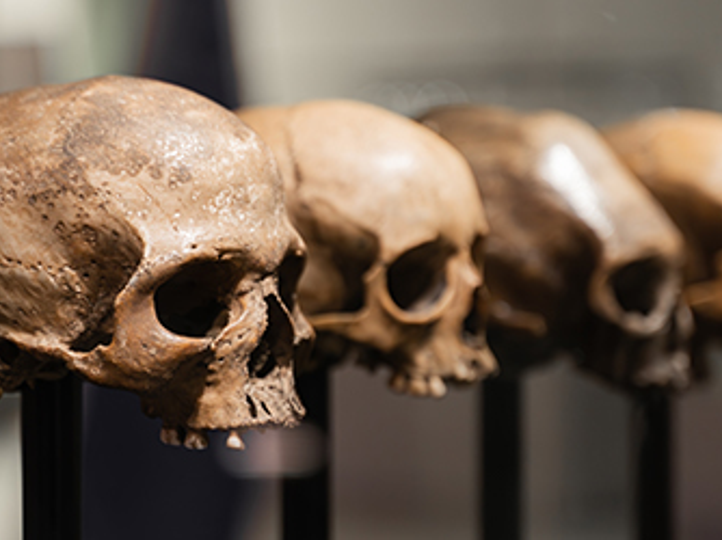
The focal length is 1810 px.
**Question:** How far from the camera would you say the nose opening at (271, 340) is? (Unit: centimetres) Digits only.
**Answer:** 77.4

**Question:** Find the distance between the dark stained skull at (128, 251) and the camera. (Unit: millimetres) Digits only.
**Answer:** 725

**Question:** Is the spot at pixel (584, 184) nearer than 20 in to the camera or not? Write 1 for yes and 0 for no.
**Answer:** 0

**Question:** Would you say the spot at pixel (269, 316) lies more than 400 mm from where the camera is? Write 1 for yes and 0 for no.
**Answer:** 1

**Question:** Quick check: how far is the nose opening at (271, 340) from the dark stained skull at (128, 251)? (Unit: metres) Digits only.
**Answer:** 0.084

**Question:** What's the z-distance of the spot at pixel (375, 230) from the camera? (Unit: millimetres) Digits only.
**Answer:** 862

